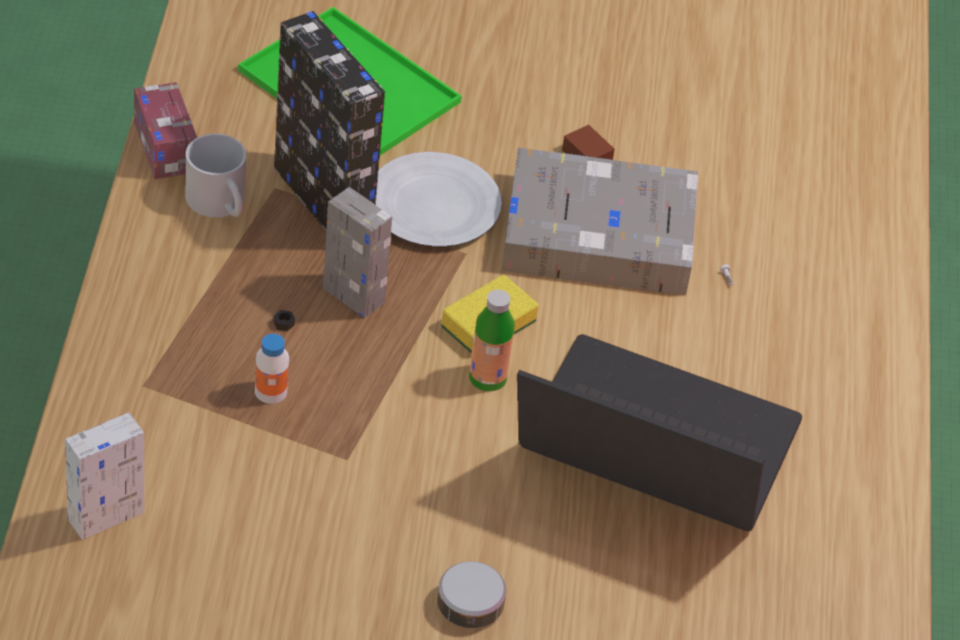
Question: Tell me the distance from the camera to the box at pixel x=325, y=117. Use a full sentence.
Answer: The box at pixel x=325, y=117 appears at a camera distance of 3.66 meters.

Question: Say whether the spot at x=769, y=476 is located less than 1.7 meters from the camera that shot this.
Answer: no

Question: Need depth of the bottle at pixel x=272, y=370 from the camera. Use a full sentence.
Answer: The camera sees the bottle at pixel x=272, y=370 at a depth of 3.52 meters.

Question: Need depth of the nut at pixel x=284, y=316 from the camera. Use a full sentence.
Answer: Measured from the camera, the nut at pixel x=284, y=316 is 3.67 meters away.

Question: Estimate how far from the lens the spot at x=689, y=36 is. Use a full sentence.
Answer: The camera is separated from the spot at x=689, y=36 by 4.16 meters.

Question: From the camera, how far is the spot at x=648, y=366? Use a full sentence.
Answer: In camera coordinates, the spot at x=648, y=366 has a depth of 3.66 meters.

